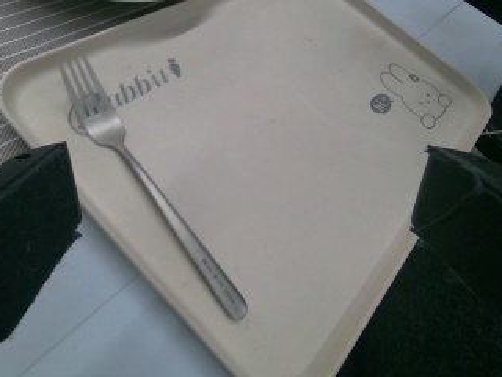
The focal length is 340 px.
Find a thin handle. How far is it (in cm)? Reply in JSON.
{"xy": [226, 292], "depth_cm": 19.3}
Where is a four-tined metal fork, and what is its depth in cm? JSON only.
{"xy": [91, 106], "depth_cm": 23.1}
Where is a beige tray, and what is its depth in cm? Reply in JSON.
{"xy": [287, 107], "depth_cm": 28.0}
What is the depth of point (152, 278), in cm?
18.1
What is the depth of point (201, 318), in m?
0.183
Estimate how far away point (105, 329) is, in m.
0.172
